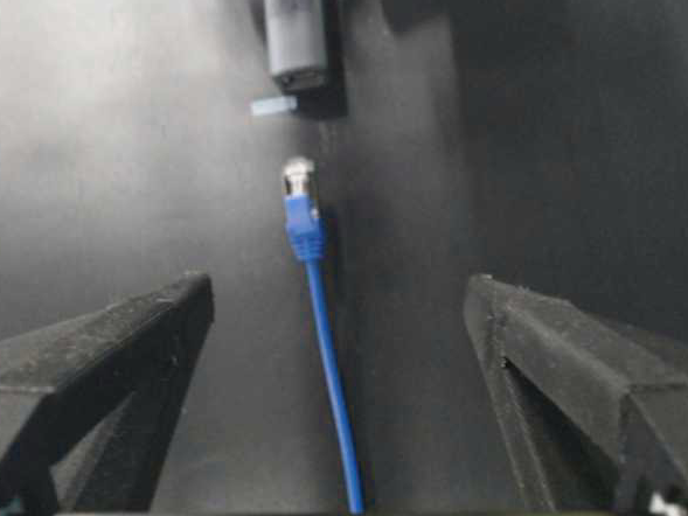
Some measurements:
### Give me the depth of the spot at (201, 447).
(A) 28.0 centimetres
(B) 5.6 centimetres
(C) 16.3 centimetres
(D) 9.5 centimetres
(A)

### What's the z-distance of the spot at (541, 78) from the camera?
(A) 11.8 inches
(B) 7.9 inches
(A)

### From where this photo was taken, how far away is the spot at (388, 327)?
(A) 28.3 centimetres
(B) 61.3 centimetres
(A)

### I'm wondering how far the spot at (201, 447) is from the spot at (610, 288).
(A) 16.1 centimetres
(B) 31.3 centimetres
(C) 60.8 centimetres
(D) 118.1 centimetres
(A)

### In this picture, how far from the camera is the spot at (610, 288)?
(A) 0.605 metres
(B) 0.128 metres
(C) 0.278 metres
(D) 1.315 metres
(C)

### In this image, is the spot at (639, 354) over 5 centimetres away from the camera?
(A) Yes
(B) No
(A)

